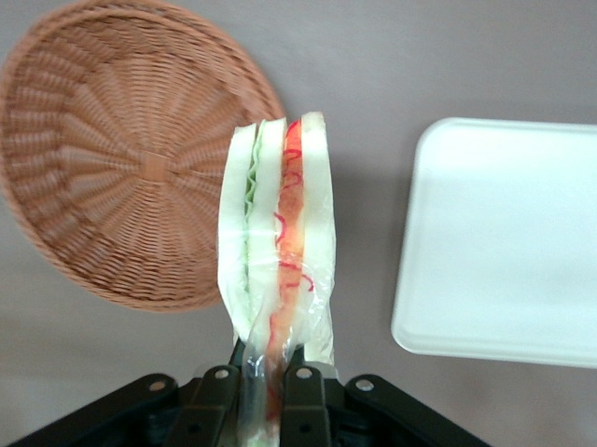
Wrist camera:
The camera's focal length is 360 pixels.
- How far would I have to move to get from the basket near <122, 157> to the spot at <383, 199> in a straight line?
- 11.0 inches.
- Find the distance between the basket near <122, 157> and the camera.
- 14.8 inches.
- Depth of the tray near <507, 242> from the viewer?
- 15.3 inches.
- At what distance from the camera does the spot at <383, 199> appear?
- 15.2 inches.
- Tell me the distance from the camera to the spot at <380, 96>.
- 14.0 inches.
